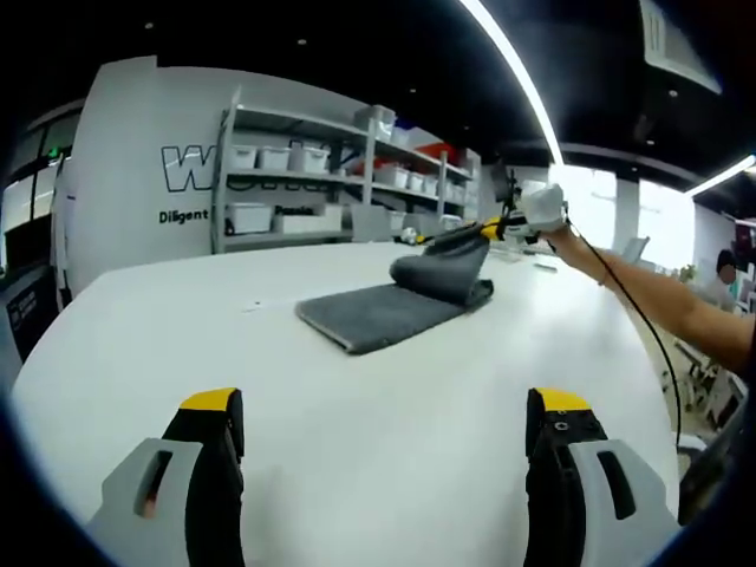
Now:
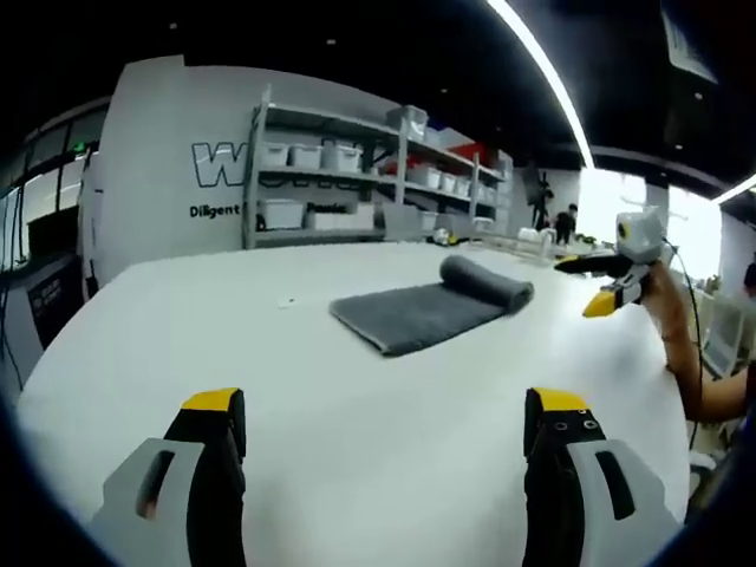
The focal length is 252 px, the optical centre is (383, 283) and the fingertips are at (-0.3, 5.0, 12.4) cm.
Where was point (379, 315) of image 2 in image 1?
[344, 315]
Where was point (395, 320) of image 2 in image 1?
[360, 319]
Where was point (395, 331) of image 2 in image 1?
[360, 330]
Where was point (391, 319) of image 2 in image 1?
[356, 319]
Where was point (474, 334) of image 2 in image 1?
[438, 331]
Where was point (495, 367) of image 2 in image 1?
[459, 363]
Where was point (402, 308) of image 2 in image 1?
[367, 307]
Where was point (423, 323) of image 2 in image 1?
[388, 320]
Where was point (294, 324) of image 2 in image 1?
[261, 326]
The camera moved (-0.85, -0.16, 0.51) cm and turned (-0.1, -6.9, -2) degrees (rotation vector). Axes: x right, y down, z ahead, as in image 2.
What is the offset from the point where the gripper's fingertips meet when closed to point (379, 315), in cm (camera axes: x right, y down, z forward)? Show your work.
Same point in image 1: (344, 315)
Lens distortion: small
With the camera's turn undone = (344, 315) rotated by (0.1, 6.9, 2) degrees = (374, 313)
Shift in x = 374 − 379 = -5 px, too small to triangulate
Estimated depth ≈ 34.9 cm
Right of the camera ≈ -0.5 cm
Down from the camera ≈ 4.6 cm
Offset = (right, down, depth) − fingertips = (-0.5, 4.6, 34.9) − (-0.3, 5.0, 12.4) = (-0.2, -0.4, 22.5) cm
Between the fingers? no
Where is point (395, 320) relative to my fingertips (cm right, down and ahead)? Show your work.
Same point in image 1: (360, 319)
Lens distortion: small
With the camera's turn undone = (360, 319) rotated by (0.1, 6.9, 2) degrees = (389, 318)
Shift in x = 389 − 395 = -6 px, too small to triangulate
Estimated depth ≈ 33.4 cm
Right of the camera = (x − centre x) × depth / focal length = (395 − 383) × 33.4 / 252 = 1.6 cm
Down from the camera = (y − centre y) × depth / focal length = (320 − 283) × 33.4 / 252 = 4.9 cm
Offset = (right, down, depth) − fingertips = (1.6, 4.9, 33.4) − (-0.3, 5.0, 12.4) = (1.9, -0.1, 21.0) cm
Between the fingers? no
